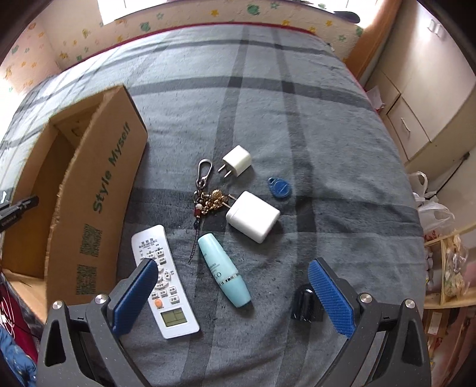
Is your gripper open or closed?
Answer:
Your gripper is open.
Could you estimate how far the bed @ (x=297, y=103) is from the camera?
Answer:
Roughly 30.7 centimeters.
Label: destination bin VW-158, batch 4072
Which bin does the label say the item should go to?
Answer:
Bin VW-158
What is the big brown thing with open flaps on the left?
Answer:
A cardboard box.
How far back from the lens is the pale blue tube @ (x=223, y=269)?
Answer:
Roughly 18.2 centimeters.
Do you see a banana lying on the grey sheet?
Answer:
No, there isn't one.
